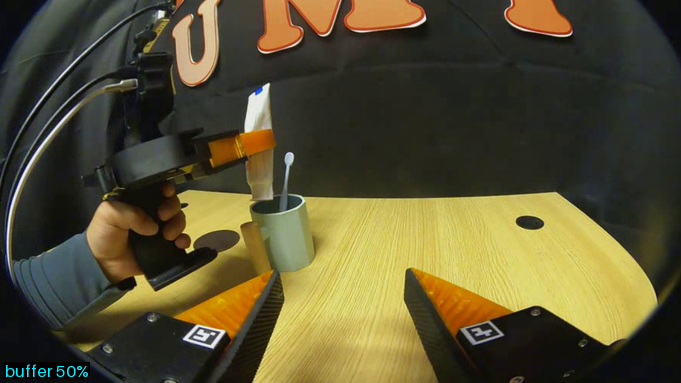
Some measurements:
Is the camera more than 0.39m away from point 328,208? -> yes
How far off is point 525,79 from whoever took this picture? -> I'd estimate 0.300m.
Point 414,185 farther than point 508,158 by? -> Close to 0.106m.
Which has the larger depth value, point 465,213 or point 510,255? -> Point 465,213 is further.
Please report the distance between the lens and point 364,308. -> The depth is 0.246m.
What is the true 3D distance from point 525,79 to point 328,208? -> Just about 0.507m.
